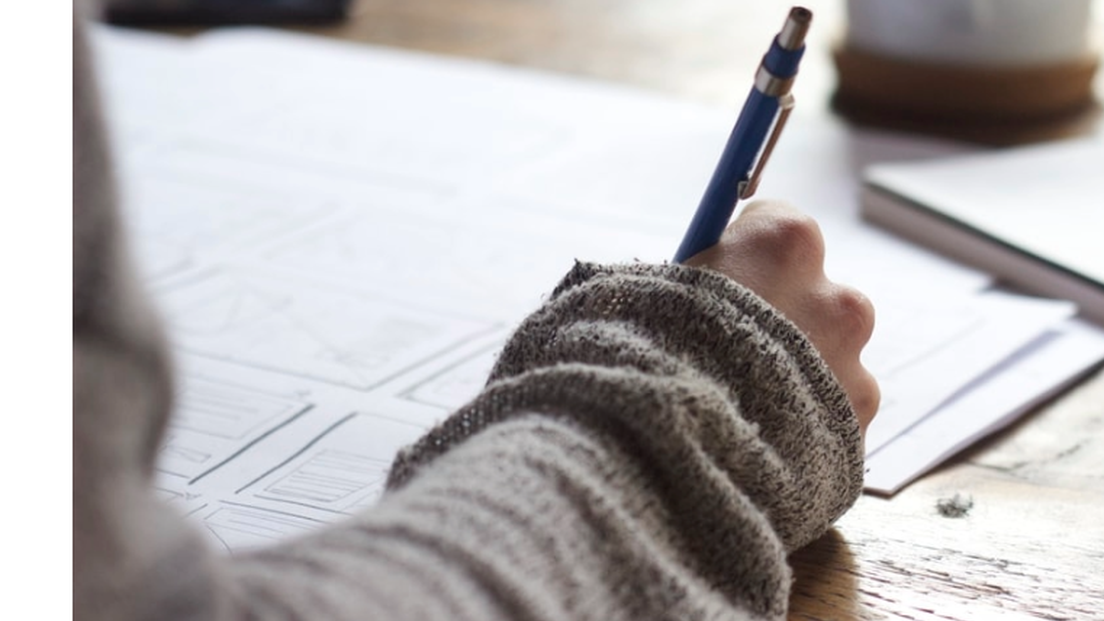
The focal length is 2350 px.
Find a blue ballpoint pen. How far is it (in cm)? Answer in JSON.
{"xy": [750, 137], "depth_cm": 53.1}
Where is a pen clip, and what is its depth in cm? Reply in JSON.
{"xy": [766, 151], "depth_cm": 53.6}
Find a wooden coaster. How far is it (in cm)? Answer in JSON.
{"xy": [965, 96], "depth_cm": 77.6}
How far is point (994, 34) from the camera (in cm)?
77.5
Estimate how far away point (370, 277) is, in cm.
63.3
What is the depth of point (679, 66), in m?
0.84
